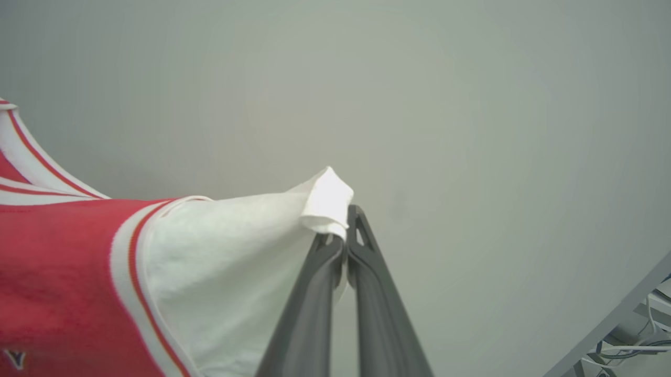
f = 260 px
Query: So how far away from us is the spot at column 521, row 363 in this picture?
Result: 15.4 inches
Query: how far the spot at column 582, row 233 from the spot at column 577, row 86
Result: 7.4 inches
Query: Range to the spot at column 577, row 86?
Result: 11.1 inches
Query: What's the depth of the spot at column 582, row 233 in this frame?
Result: 12.9 inches
